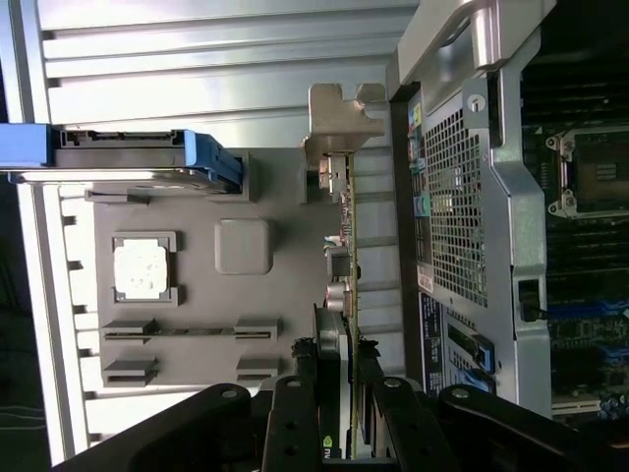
### Depth estimate for the metal bracket located at (344, 118), please.
A) 2.6 in
B) 4.9 in
B

### Range to point (368, 364)?
A) 5.2 in
B) 2.8 in
A

### what depth is point (334, 90) at
A) 1.2 in
B) 4.9 in
C) 2.0 in
D) 3.1 in
B

### How far does point (533, 91) lie from the point of view of this shot?
A) 12.4 in
B) 7.4 in
A

